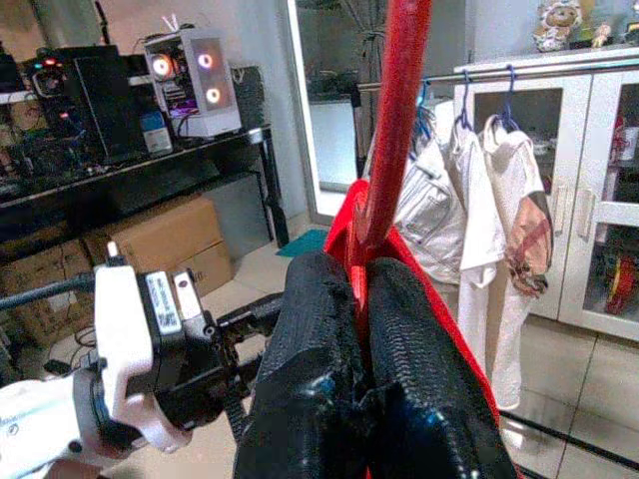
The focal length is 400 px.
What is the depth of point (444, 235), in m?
0.770
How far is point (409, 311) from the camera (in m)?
0.070
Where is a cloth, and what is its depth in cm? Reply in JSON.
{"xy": [511, 165], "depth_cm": 68.9}
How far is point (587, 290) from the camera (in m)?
1.240
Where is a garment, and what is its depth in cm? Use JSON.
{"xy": [484, 239], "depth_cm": 68.7}
